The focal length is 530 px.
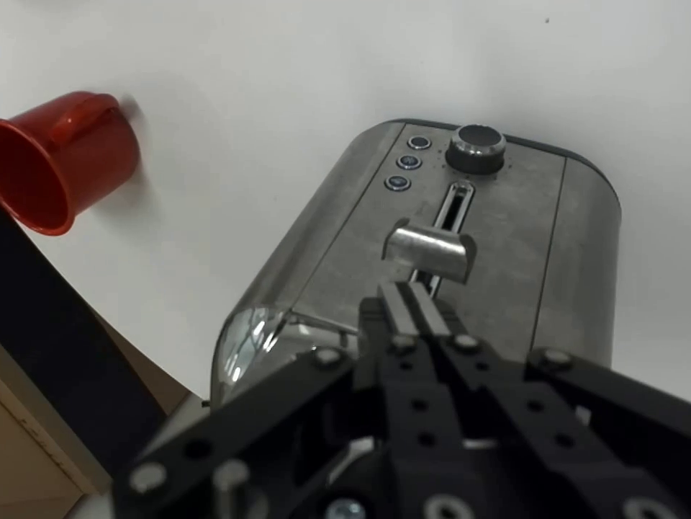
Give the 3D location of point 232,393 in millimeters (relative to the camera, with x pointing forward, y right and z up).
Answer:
(207, -45, -53)

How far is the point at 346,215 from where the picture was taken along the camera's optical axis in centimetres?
24.3

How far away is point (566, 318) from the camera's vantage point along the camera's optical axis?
0.653 feet

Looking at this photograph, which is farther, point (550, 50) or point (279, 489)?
point (550, 50)

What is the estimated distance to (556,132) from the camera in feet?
0.942

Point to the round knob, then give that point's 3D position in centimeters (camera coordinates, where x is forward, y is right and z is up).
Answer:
(475, 148), at (25.4, 6.0, 5.2)

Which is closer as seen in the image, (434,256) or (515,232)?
(434,256)

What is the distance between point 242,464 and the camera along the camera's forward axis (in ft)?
0.290

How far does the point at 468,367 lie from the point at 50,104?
38.1 centimetres

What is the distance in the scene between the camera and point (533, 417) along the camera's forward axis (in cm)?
9.8

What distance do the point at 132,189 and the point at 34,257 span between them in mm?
552

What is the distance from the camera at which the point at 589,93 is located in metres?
0.271

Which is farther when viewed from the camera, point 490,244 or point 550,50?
point 550,50

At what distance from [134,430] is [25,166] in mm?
715

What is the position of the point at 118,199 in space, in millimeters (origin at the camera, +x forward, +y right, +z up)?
(467, -207, 55)

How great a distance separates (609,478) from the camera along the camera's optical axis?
81 mm

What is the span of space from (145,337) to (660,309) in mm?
490

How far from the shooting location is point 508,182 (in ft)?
0.833
